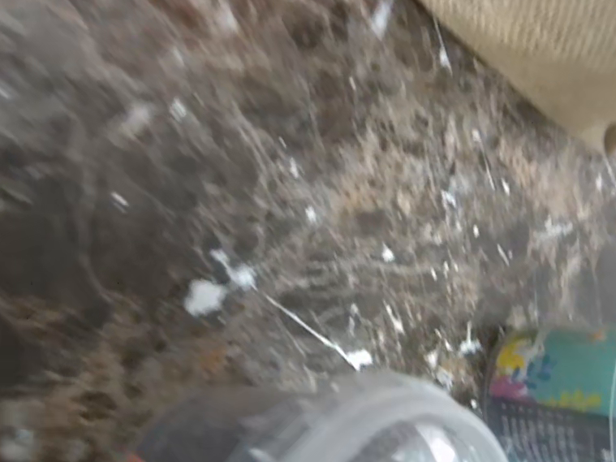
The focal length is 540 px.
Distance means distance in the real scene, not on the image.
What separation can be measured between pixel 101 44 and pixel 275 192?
54 millimetres

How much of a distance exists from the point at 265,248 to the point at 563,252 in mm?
170

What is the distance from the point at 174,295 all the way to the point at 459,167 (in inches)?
4.82

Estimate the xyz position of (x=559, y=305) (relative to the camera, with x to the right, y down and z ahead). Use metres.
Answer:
(0.120, 0.033, 0.249)

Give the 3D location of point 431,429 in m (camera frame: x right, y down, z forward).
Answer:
(0.023, 0.034, 0.096)

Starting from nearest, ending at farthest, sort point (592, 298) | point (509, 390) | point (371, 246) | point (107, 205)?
1. point (107, 205)
2. point (371, 246)
3. point (509, 390)
4. point (592, 298)

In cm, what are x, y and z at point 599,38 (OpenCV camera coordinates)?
(10.5, -6.4, 18.9)

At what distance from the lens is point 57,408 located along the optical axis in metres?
0.117

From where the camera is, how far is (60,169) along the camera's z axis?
4.76 inches

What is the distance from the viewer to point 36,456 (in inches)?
4.48

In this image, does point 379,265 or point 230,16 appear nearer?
point 230,16

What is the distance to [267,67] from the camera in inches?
6.16

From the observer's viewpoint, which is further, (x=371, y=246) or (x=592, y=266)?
(x=592, y=266)

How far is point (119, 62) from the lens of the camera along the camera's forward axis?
13.1 centimetres

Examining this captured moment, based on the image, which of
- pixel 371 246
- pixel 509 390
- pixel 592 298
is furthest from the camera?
pixel 592 298

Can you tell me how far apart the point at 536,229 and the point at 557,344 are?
6.2cm

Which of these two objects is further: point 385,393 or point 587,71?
point 587,71

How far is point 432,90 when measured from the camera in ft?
0.660

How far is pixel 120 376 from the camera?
125mm

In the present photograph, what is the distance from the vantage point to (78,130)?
124mm

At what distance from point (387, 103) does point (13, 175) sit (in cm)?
11.5

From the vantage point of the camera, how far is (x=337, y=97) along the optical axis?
0.172 meters

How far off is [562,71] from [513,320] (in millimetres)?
96
